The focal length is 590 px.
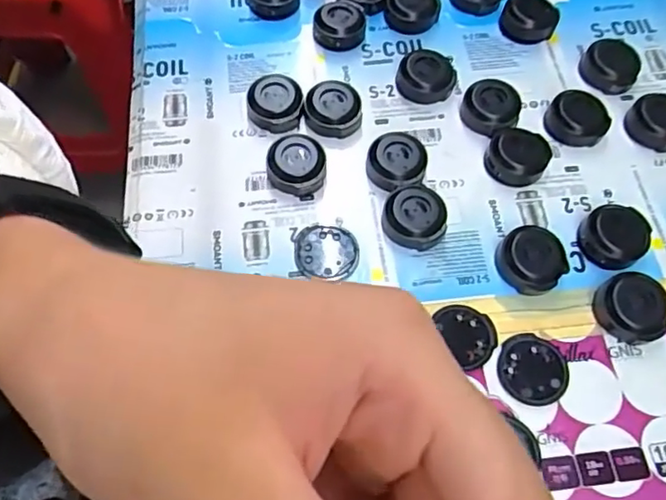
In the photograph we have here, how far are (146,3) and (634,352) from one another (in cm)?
32.4

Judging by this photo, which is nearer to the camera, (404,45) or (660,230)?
(660,230)

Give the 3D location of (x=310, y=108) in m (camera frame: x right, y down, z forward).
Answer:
(-0.012, -0.073, 0.305)

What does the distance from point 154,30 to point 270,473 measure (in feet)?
1.046

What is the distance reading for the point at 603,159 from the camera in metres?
0.303

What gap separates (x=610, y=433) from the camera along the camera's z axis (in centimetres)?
24.4

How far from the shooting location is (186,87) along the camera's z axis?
0.323m

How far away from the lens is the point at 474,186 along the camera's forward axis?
0.295 metres

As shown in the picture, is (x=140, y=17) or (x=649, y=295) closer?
(x=649, y=295)

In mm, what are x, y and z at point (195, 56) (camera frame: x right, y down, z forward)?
(-78, -110, 333)

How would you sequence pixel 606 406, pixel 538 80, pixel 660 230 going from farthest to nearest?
pixel 538 80 > pixel 660 230 > pixel 606 406

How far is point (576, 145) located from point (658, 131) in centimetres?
4.0

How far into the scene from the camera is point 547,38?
33.8 cm

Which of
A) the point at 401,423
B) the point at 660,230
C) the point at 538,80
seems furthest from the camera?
the point at 538,80

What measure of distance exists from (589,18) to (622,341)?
0.199 metres

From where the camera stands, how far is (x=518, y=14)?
0.333 meters

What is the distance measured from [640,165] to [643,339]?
95mm

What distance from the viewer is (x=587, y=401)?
249 mm

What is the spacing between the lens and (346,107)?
0.303m

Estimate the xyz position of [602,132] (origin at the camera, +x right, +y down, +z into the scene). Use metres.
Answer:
(0.141, -0.062, 0.308)

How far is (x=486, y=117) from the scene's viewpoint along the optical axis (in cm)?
30.2

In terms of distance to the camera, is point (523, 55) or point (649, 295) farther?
point (523, 55)

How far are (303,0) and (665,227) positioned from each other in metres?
0.238
